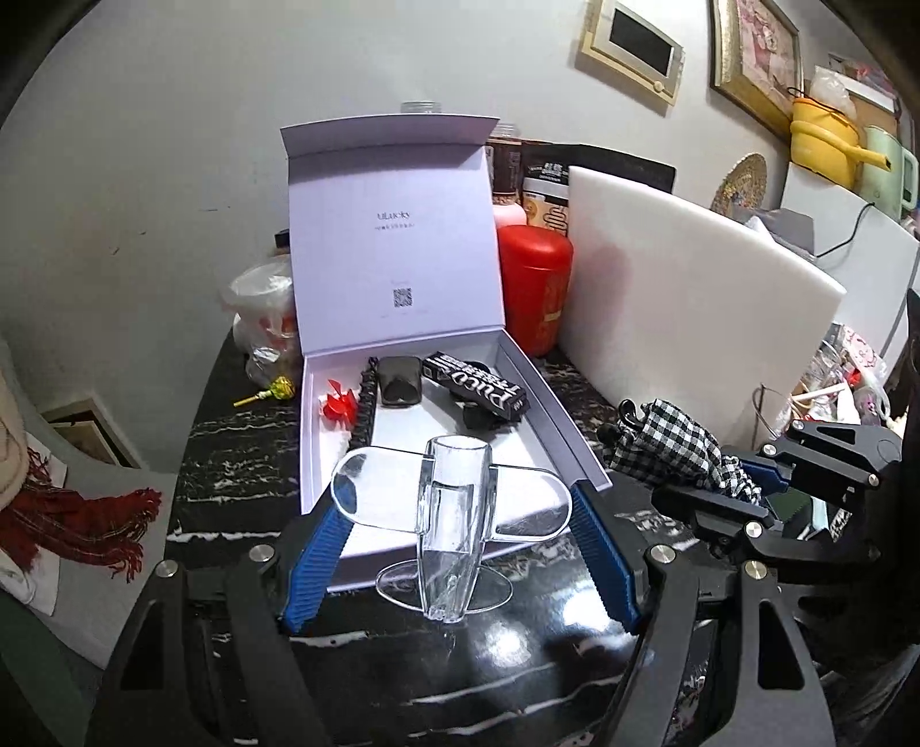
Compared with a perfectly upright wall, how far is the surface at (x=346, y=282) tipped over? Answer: approximately 29 deg
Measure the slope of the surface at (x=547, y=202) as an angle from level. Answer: approximately 74 deg
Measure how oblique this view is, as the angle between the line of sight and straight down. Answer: approximately 51 deg
